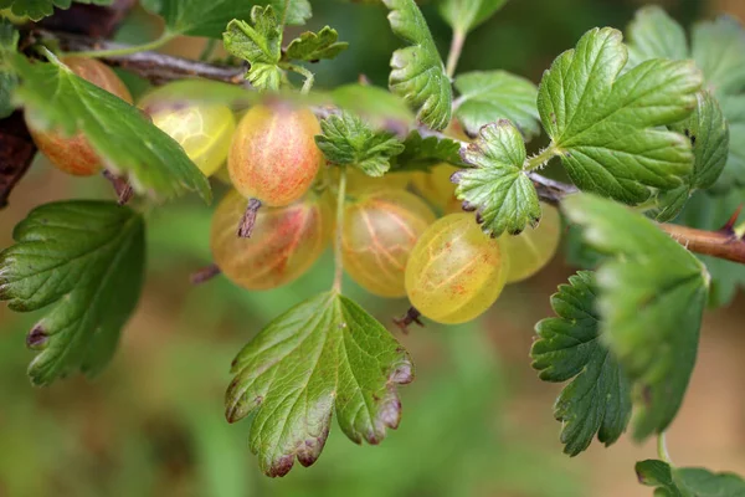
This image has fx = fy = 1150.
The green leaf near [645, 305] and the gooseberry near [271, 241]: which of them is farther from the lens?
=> gooseberry
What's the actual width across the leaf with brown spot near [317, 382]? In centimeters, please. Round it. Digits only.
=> 3
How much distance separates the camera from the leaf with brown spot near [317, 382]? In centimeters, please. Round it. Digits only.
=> 21
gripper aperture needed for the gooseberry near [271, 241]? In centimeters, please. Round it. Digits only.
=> 2
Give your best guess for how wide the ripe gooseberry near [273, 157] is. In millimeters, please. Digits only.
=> 15
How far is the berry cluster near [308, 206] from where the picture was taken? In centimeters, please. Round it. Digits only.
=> 21
